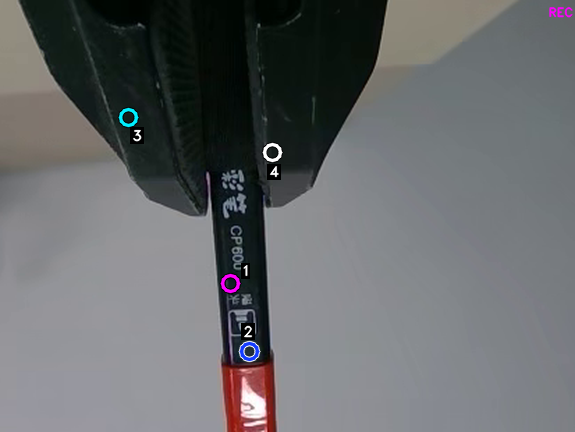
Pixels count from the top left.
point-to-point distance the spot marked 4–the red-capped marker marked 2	2 inches.
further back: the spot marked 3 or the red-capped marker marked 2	The red-capped marker marked 2.
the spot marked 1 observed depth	4 inches.
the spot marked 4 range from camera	3 inches.
